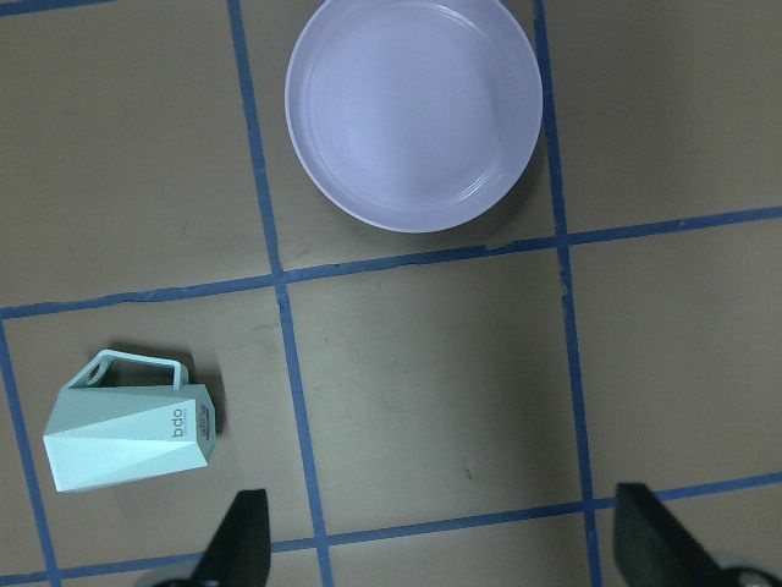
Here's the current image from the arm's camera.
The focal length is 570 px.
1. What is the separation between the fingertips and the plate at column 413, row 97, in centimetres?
Around 36.7 centimetres to the plate at column 413, row 97.
